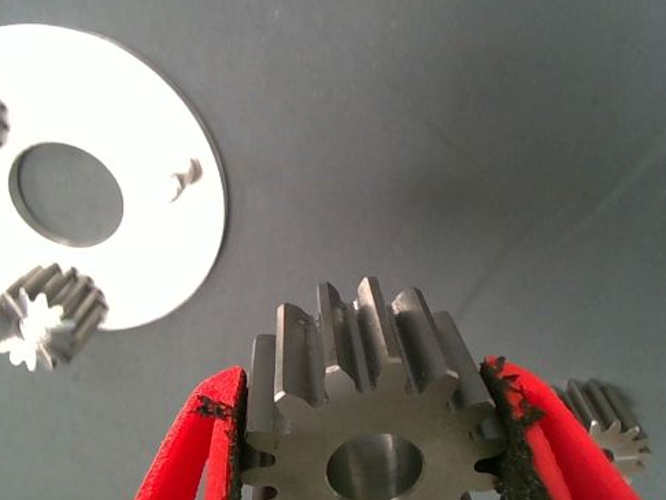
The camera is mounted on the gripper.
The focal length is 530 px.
What distance is there between the spot at <150, 488> and the spot at <432, 317>, in cm?
5.4cm.
Check whether the distance from the camera to the spot at <176, 382> exceeds 20cm.
Yes.
How long would a straight line from the spot at <152, 180> to the spot at <176, 382> be, in cm?
11.0cm.
the depth at the spot at <432, 317>, in cm?
9.7cm.
How far is the spot at <570, 437> from me, looking through this camera, in cm?
7.3cm.
Guess how far the spot at <150, 488> is from the lens. I need it in cm.
6.7cm.
Not the pixel distance, the real one: how far is the spot at <23, 199> from the spot at <570, 437>, in cm?
23.4cm.
